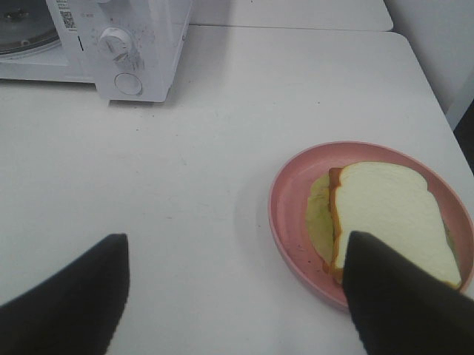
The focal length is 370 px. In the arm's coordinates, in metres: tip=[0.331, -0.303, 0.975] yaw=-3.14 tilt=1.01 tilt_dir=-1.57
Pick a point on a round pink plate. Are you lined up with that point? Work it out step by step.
Round pink plate: pixel (290, 198)
Where the gripper would land if lowered vertically: below the image
Gap right in the image ≈ 0.067 m
Gap up in the image ≈ 0.169 m
Image right, in the arm's axes = (cos(yaw), sin(yaw)) = (cos(-3.14), sin(-3.14)) = (-1.000, -0.002)
Image up, in the arm's axes = (-sin(yaw), cos(yaw)) = (0.002, -1.000)
Move = gap right × image right + gap up × image up = 0.067 × (-1.000, -0.002) + 0.169 × (0.002, -1.000) = (-0.067, -0.169) m
Goal = tip + move = (0.331, -0.303) + (-0.067, -0.169) = (0.264, -0.472) m
Length of the move = √((-0.067)² + (-0.169)²) = 0.182 m
Lined up (within 0.02 m)? 0.182 ≥ 0.02, so no
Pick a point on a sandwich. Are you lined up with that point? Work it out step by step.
Sandwich: pixel (385, 207)
Where the gripper would land if lowered vertically: below the image
Gap right in the image ≈ 0.149 m
Gap up in the image ≈ 0.134 m
Image right, in the arm's axes = (cos(yaw), sin(yaw)) = (cos(-3.14), sin(-3.14)) = (-1.000, -0.002)
Image up, in the arm's axes = (-sin(yaw), cos(yaw)) = (0.002, -1.000)
Move = gap right × image right + gap up × image up = 0.149 × (-1.000, -0.002) + 0.134 × (0.002, -1.000) = (-0.149, -0.134) m
Goal = tip + move = (0.331, -0.303) + (-0.149, -0.134) = (0.182, -0.437) m
Length of the move = √((-0.149)² + (-0.134)²) = 0.200 m
Lined up (within 0.02 m)? 0.200 ≥ 0.02, so no
